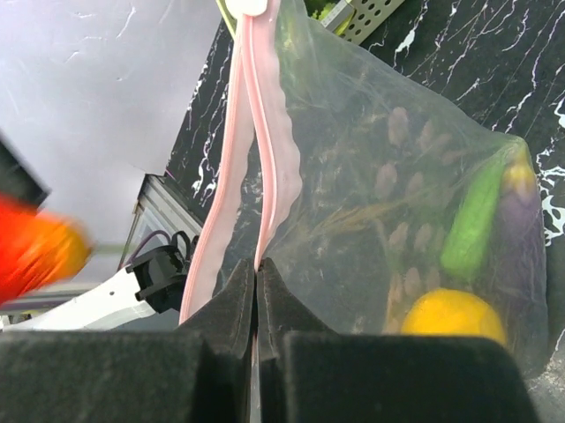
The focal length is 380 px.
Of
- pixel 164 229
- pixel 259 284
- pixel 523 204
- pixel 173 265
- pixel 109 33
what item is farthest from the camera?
pixel 164 229

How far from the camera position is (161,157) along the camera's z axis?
2.578ft

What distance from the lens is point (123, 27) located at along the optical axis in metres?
0.634

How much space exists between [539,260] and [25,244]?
38.8 cm

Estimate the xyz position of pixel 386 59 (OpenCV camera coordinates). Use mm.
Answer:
(124, -183, 467)

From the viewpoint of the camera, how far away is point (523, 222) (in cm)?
35.1

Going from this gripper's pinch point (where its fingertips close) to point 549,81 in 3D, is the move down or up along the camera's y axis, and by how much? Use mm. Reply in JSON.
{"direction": "up", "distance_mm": 138}

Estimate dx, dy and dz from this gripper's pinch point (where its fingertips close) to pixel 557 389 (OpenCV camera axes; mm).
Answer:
(242, 129, 182)

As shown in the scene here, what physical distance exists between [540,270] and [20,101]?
2.401ft

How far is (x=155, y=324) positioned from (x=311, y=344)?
756 mm

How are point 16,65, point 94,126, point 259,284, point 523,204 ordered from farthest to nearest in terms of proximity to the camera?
point 94,126 > point 16,65 > point 523,204 > point 259,284

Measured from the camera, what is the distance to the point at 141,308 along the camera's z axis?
50.0 centimetres

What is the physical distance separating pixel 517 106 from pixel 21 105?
68.8 centimetres

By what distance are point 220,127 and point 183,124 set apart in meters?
0.119

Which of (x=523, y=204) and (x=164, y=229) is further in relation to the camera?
(x=164, y=229)

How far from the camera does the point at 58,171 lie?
0.686 meters

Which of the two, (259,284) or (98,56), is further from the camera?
(98,56)

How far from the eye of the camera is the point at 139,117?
0.731 m

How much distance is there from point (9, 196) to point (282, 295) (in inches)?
7.71

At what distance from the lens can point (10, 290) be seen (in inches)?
6.29

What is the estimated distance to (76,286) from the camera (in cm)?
80.2

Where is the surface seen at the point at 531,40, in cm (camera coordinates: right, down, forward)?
(23.3, -16.0, 37.0)

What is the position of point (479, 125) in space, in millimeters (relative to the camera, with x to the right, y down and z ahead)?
(195, -85, 390)

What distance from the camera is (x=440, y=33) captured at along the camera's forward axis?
42.7 centimetres

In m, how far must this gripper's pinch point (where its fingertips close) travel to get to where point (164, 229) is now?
0.651

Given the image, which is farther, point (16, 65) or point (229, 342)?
point (16, 65)

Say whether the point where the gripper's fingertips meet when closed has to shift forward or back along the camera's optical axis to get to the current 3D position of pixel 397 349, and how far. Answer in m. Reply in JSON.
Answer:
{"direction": "back", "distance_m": 0.115}
